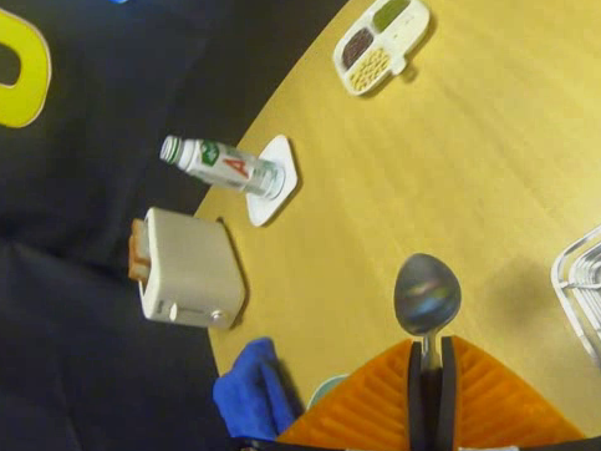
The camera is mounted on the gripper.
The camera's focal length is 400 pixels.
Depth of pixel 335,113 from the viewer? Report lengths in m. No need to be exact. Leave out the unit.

0.50

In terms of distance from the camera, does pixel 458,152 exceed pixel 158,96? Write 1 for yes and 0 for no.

0

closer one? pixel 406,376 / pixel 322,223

pixel 406,376

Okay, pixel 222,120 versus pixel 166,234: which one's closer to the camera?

pixel 166,234

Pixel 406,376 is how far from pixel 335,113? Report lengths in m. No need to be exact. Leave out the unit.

0.44

